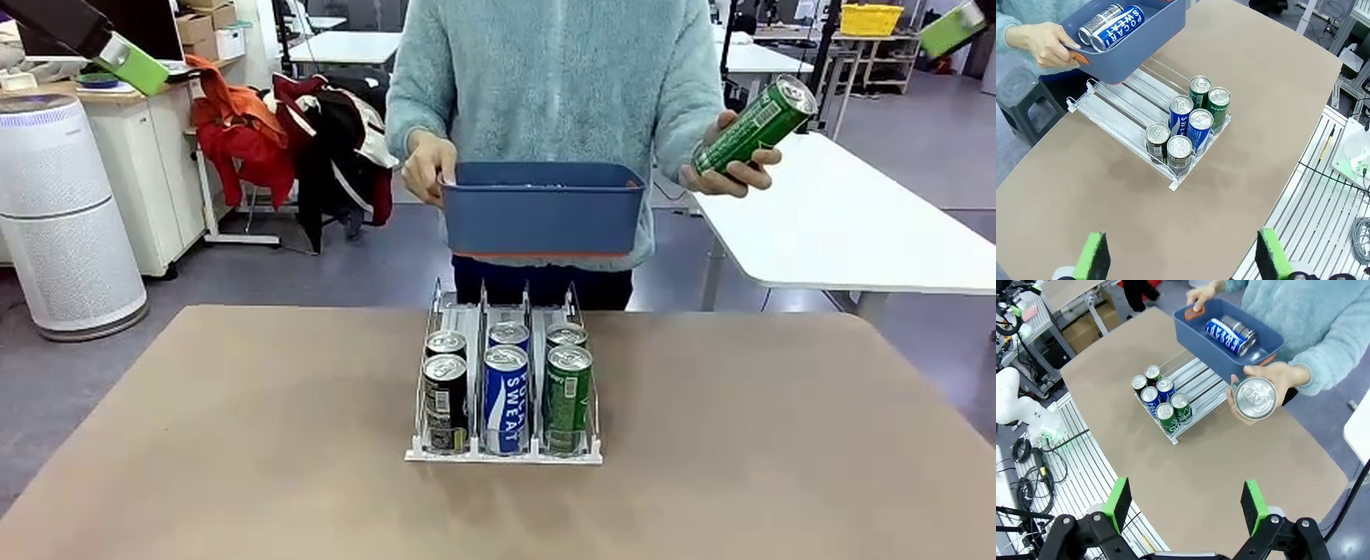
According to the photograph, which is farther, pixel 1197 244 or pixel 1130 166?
pixel 1130 166

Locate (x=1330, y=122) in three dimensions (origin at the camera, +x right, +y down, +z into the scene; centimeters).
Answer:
(55.0, -7.0, 94.6)

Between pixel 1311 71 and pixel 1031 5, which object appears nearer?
pixel 1031 5

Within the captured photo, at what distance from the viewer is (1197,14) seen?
38.08 inches

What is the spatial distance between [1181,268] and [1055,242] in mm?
299

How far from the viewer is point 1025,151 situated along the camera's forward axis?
5.287 ft

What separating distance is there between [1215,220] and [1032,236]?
44.0 cm

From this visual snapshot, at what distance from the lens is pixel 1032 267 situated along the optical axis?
0.544 meters

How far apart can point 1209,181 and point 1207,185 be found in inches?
0.53

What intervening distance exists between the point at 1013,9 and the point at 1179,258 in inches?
29.30

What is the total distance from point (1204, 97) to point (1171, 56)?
288 mm

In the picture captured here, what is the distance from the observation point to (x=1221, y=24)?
94.3 centimetres

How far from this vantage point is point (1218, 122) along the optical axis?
67.3 cm

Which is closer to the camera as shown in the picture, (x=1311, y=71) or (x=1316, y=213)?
(x=1316, y=213)

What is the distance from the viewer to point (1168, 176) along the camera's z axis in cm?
66.5

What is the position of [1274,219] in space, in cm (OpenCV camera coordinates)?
(26.7, 22.9, 76.2)

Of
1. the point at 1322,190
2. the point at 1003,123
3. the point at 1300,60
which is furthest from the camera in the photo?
the point at 1003,123

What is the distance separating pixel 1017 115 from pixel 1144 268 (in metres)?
1.204

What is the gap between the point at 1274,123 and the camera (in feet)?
2.492

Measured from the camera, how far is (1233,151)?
713 mm

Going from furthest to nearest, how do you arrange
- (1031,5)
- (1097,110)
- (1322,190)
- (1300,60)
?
1. (1300,60)
2. (1322,190)
3. (1097,110)
4. (1031,5)

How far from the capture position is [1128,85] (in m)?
0.788

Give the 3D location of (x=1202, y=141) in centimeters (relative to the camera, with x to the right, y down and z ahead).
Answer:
(4.4, 0.3, 63.1)
